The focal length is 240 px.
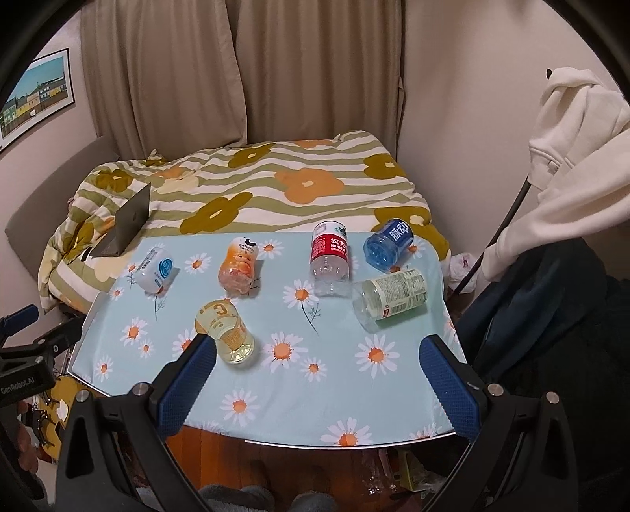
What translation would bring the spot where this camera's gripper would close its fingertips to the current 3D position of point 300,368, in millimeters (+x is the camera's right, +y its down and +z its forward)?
(-22, 102, 188)

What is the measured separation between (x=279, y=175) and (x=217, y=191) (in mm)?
295

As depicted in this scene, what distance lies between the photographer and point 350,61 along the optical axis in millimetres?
1088

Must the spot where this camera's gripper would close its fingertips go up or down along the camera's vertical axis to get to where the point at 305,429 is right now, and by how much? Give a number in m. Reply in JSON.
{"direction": "down", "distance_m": 0.167}

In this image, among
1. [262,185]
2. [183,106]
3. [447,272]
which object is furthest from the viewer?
[183,106]

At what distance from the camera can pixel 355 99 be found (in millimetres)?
1311

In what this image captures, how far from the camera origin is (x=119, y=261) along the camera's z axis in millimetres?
734

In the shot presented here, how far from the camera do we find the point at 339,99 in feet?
4.28

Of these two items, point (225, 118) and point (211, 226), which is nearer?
point (211, 226)

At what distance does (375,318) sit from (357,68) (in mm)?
1562

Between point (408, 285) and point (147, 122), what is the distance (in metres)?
1.94

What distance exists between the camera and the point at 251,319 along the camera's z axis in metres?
0.37

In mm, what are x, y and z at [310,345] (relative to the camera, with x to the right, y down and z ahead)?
(-7, 112, 341)

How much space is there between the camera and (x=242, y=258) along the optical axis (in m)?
0.39

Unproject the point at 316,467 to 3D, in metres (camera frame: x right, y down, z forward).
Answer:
(0.006, 0.797, 0.728)

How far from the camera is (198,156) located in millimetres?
1278

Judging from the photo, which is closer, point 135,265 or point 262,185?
point 135,265

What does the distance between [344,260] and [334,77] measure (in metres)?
1.44

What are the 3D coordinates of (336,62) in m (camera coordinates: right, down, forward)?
(0.129, -1.278, 1.097)

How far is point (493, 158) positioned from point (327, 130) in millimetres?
1166

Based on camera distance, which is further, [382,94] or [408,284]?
[382,94]

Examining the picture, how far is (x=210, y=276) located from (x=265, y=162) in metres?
0.83

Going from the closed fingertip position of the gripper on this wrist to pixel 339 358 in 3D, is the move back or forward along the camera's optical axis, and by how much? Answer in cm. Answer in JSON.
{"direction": "forward", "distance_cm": 19.6}

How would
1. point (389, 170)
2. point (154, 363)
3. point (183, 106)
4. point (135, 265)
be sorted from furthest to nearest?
point (183, 106)
point (389, 170)
point (135, 265)
point (154, 363)

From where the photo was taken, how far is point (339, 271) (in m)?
0.37

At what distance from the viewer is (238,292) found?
394mm

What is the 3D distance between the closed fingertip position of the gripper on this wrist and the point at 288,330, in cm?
24.0
